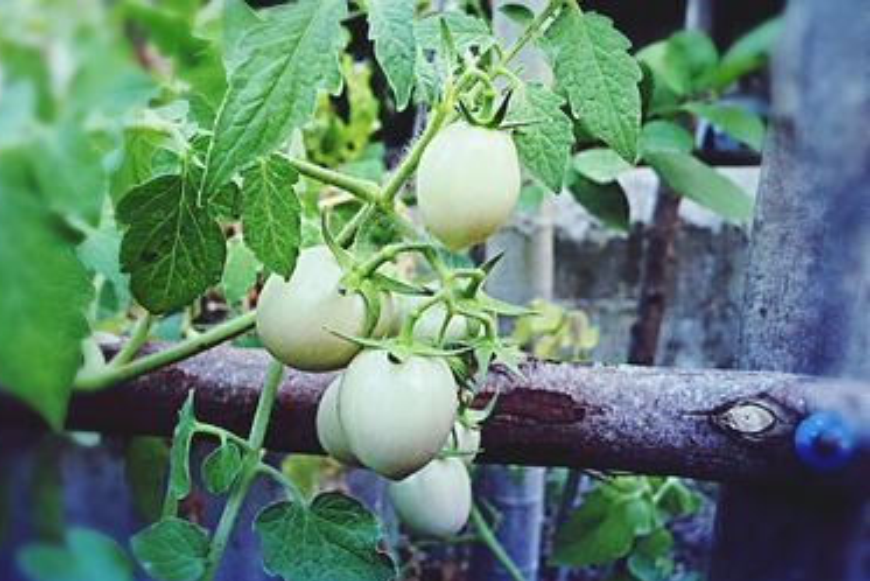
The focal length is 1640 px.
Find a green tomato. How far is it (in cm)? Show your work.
Position in the image: (313, 313)
Endpoints: (255, 313), (390, 316)
Apparent size = sqrt((390 - 255)**2 + (316 - 313)**2) = 135 px
True size ~ 4.3 cm
Depth = focal length * true size / apparent size = 1640 * 4.3 / 135 = 52.2 cm
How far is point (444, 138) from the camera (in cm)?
49.9
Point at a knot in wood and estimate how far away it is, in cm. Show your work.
Position in the image: (749, 421)
Endpoints: (707, 416), (789, 423)
Apparent size = sqrt((789 - 707)**2 + (423 - 416)**2) = 82 px
True size ~ 2.7 cm
Depth = focal length * true size / apparent size = 1640 * 2.7 / 82 = 54.0 cm
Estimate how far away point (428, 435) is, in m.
0.50
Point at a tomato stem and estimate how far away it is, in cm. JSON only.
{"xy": [243, 477], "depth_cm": 55.7}
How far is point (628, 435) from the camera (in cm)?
55.5
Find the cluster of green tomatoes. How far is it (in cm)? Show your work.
Position in the image: (402, 332)
Endpoints: (397, 514), (448, 127)
Apparent size = sqrt((448 - 397)**2 + (514 - 127)**2) = 390 px
True size ~ 12.2 cm
Depth = focal length * true size / apparent size = 1640 * 12.2 / 390 = 51.3 cm
